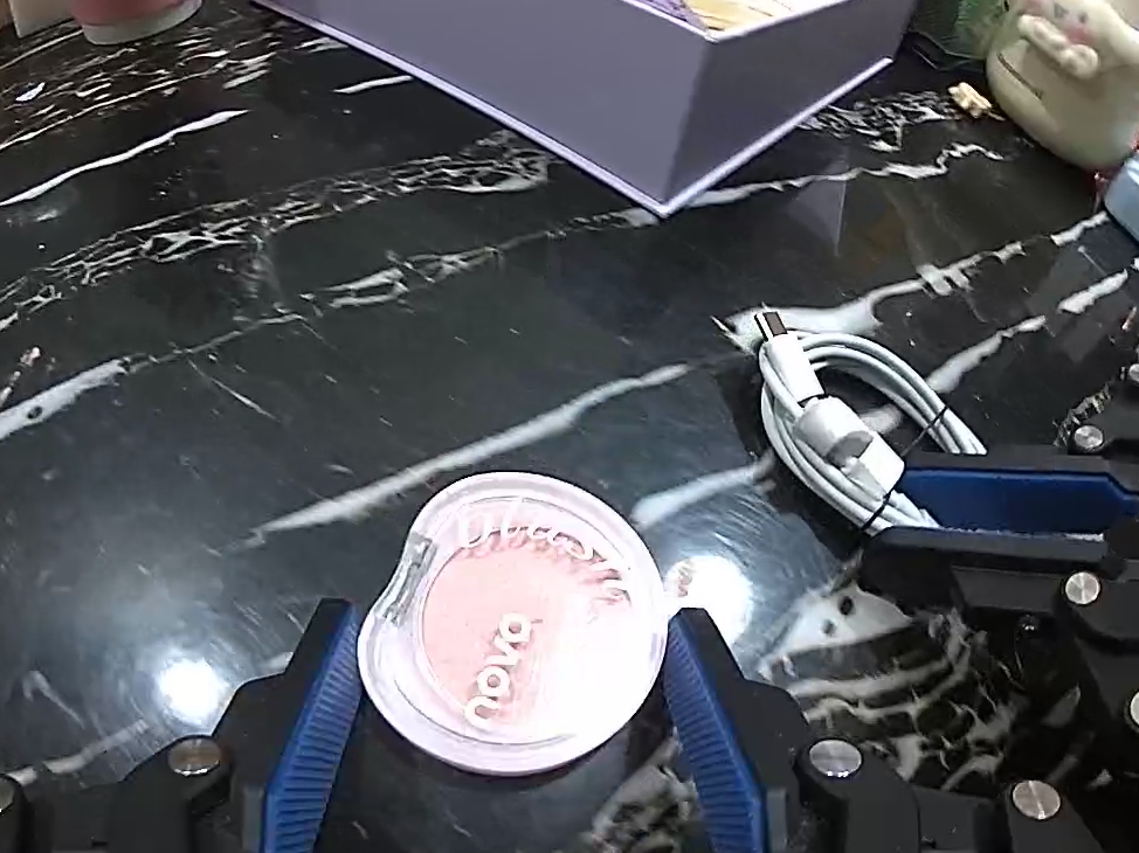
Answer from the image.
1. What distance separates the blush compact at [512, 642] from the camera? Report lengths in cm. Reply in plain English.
Looking through the camera, the blush compact at [512, 642] is about 11.9 cm away.
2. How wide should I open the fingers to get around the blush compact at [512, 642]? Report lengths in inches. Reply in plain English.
From the image, the width of the blush compact at [512, 642] is estimated at 1.9 in.
